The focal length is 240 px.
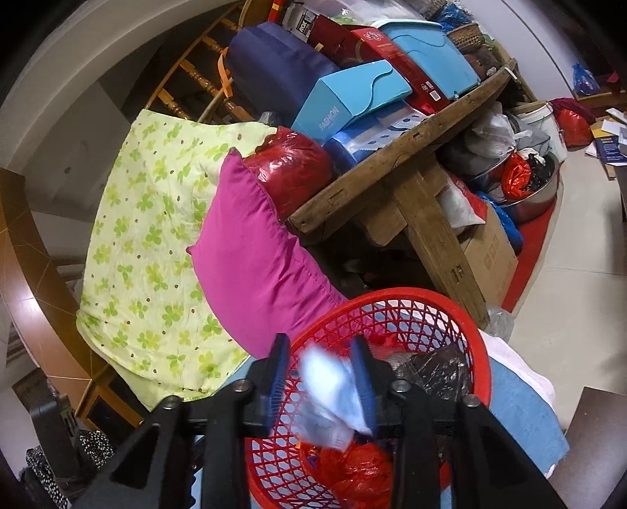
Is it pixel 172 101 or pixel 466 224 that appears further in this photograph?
pixel 172 101

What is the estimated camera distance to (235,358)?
2.945ft

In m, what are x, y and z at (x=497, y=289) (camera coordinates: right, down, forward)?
(0.597, 0.042, 0.639)

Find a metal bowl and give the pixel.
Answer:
(531, 200)

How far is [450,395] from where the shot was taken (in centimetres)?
12.2

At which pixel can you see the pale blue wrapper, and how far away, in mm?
(333, 396), 102 mm

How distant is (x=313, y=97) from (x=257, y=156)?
0.178 metres

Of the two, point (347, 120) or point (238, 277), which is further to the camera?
point (347, 120)

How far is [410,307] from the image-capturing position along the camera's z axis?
22.7 centimetres

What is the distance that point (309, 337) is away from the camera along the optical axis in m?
0.289

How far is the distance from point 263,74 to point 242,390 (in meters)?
0.677

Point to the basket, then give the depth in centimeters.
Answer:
(463, 317), 15.5 centimeters

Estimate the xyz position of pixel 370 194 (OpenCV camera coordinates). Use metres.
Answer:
(0.096, -0.149, 0.411)

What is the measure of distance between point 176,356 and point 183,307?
0.230 meters

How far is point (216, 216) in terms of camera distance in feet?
1.078

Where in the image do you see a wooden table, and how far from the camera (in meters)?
(392,157), 0.382 meters

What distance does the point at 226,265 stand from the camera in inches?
13.68

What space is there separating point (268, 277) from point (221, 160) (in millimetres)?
451

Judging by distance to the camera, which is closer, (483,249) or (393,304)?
(393,304)

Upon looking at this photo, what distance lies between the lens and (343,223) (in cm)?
40.2

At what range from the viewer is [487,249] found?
61.1 centimetres
